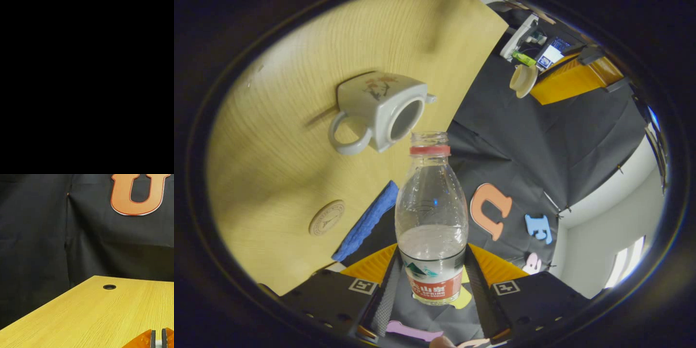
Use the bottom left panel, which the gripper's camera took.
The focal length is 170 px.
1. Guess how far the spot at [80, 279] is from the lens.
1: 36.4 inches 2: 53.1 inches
1
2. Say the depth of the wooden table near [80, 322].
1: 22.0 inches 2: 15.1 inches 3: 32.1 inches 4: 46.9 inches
2
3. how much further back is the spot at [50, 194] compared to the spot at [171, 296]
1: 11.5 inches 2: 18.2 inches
1
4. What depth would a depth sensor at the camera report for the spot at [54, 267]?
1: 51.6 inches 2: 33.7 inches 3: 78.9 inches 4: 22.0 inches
2
